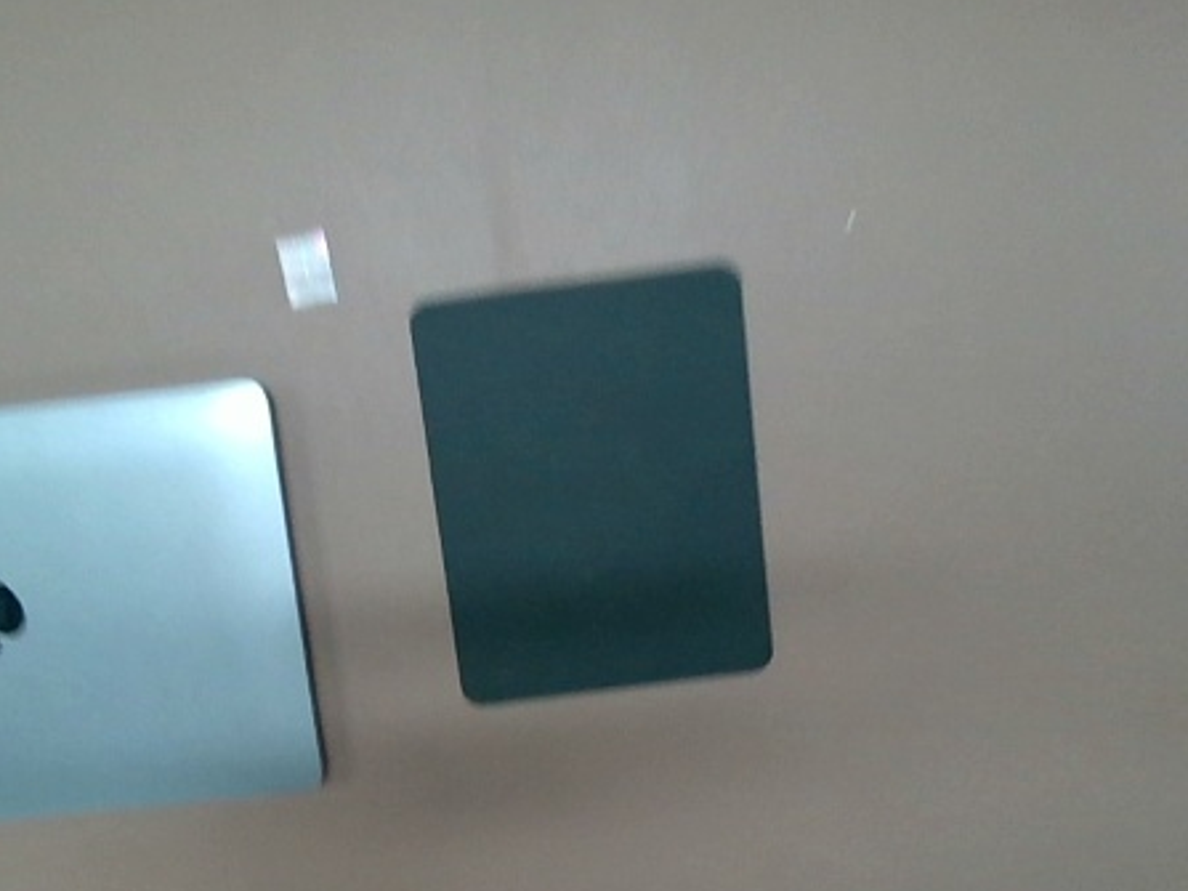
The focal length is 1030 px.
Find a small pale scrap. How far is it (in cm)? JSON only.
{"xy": [304, 256], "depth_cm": 49.3}
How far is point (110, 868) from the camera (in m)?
0.55
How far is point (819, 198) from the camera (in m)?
0.49
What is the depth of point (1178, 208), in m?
0.49
